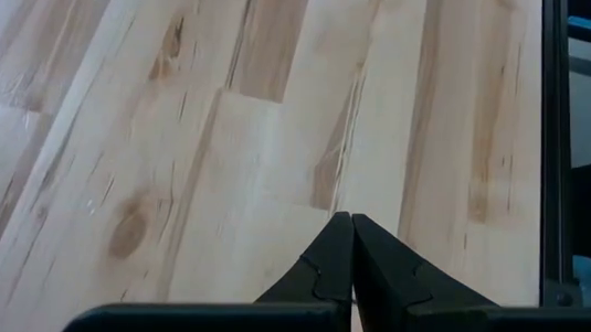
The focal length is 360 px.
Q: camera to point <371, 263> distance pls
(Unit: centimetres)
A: 7.3cm.
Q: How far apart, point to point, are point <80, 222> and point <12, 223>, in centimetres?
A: 3.6cm.
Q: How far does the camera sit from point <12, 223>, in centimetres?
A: 21.0cm.
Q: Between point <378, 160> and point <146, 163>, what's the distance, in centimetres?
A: 14.7cm.
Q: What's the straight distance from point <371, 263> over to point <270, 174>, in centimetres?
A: 15.8cm.
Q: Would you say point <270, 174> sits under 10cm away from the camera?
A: No.
